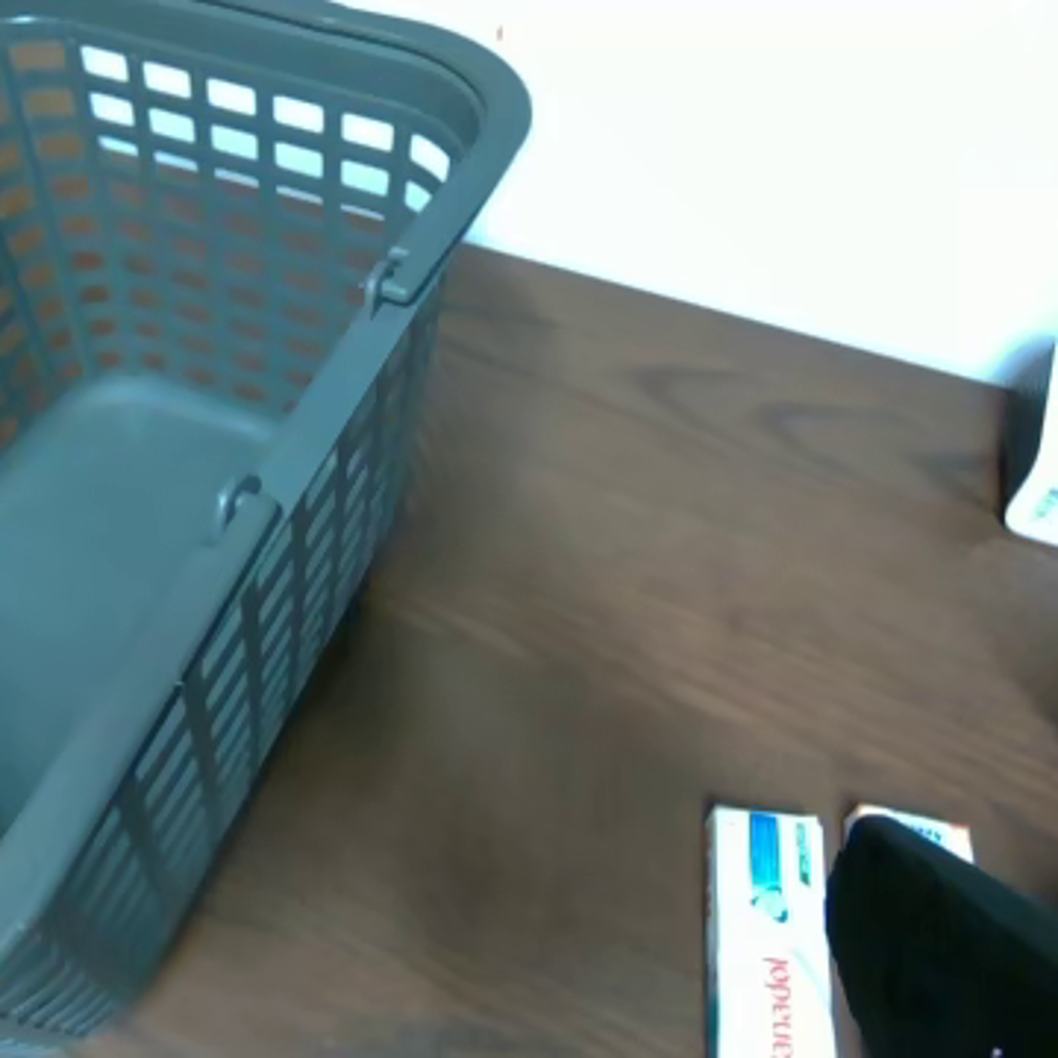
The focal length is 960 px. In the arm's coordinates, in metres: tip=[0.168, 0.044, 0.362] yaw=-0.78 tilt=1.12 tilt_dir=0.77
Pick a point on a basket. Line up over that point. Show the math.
Basket: at (424, 265)
Spot straight below the gripper: below the picture
Gap right in the picture ≈ 0.011 m
Gap up in the picture ≈ 0.225 m
Picture right, in the arm's axes = (cos(yaw), sin(yaw)) = (cos(-0.78), sin(-0.78)) = (0.711, -0.703)
Picture up, in the arm's axes = (-sin(yaw), cos(yaw)) = (0.703, 0.711)
Move = gap right × picture right + gap up × picture up = 0.011 × (0.711, -0.703) + 0.225 × (0.703, 0.711) = (0.166, 0.152) m
Goal = tip + move = (0.168, 0.044) + (0.166, 0.152) = (0.334, 0.196) m
Distance to move = √(0.166² + 0.152²) = 0.225 m
Lined up to begin with (within 0.02 m)? 0.225 ≥ 0.02, so no
